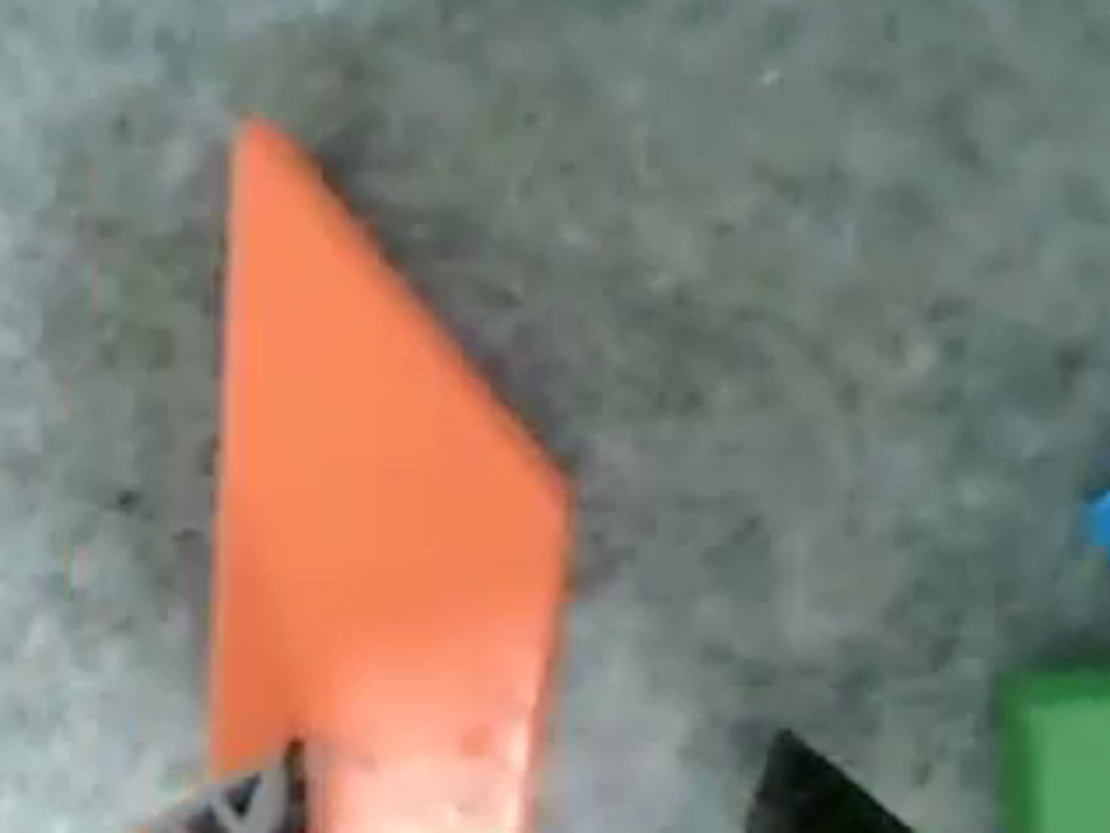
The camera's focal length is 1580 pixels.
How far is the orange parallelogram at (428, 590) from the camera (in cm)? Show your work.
Physical span ≈ 2.6 cm
Opposite edges: (214, 581), (564, 596)
Span in pixels = √((564 - 214)² + (596 - 581)²) = 350 px
Distance = focal length × physical span / span in pixels = 1580 × 2.6 / 350 = 11.7 cm
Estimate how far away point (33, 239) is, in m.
0.113
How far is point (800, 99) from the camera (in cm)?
10.8
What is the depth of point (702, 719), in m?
0.123
